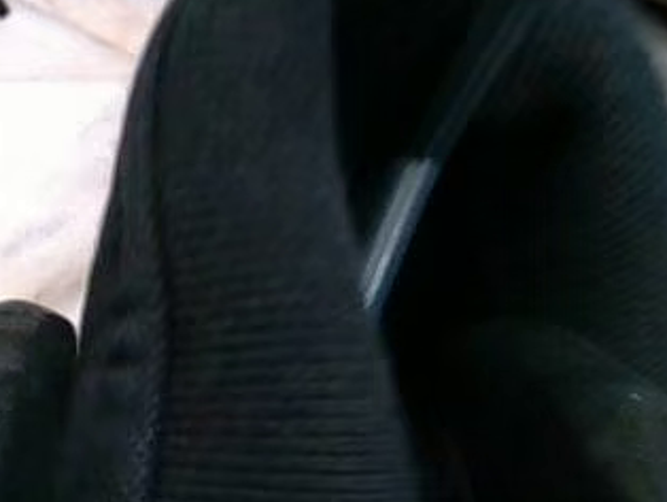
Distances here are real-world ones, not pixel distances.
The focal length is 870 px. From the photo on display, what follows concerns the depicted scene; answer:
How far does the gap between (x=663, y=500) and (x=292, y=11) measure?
0.049m

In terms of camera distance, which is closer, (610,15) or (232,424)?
(232,424)

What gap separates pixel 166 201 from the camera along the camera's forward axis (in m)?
0.076

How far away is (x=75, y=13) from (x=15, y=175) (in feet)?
0.980

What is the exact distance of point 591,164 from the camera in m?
0.099

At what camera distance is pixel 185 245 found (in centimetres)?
7.4

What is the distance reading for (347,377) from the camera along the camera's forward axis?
70mm

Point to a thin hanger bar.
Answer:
(451,143)

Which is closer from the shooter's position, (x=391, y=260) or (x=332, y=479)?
(x=332, y=479)

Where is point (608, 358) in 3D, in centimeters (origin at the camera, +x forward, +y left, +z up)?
(8.9, -2.7, -1.1)

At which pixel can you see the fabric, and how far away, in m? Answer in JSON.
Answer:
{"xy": [302, 315], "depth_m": 0.072}

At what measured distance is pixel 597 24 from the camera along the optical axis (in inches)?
3.67

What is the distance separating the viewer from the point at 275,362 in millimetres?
70

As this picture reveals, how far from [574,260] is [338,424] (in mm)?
44

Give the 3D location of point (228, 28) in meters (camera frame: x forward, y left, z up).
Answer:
(0.077, 0.010, 0.020)

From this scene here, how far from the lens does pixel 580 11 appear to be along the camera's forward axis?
0.302 feet

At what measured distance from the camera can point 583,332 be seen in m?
0.100
